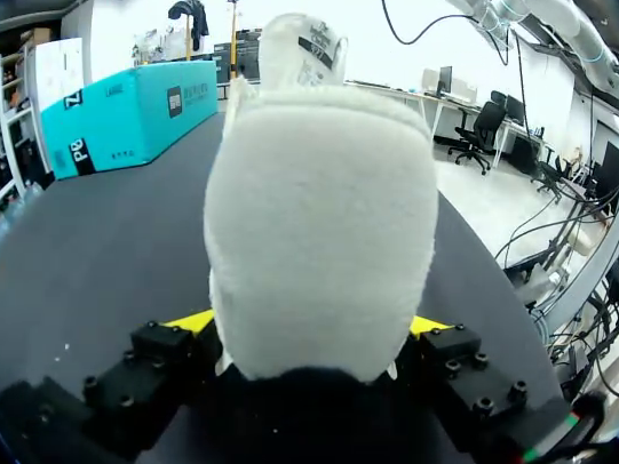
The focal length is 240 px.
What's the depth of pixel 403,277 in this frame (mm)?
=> 52
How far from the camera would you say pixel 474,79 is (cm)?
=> 242.1
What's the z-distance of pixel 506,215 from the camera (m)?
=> 1.714
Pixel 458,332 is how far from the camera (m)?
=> 0.069
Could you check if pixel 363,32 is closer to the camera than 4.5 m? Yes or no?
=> Yes
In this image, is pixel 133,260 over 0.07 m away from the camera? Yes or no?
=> Yes
